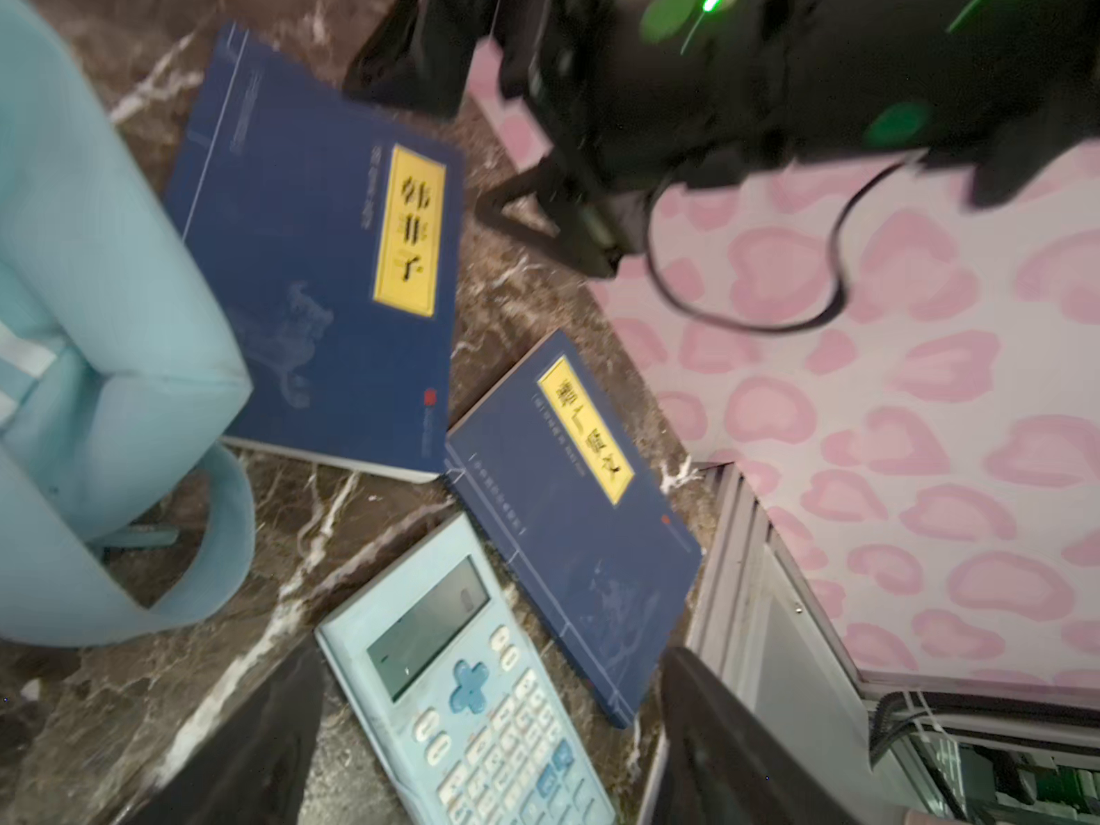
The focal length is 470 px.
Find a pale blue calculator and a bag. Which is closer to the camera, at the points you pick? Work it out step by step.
Pale blue calculator: pixel (428, 649), depth ~ 19.4 cm
Bag: pixel (43, 380), depth ~ 12.2 cm
Compare the depths: 12.2 < 19.4
Closer to the camera: bag
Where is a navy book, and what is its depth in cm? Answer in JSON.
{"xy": [312, 194], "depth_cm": 22.4}
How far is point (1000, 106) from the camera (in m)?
0.107
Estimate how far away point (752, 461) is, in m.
0.450
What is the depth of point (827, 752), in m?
0.409
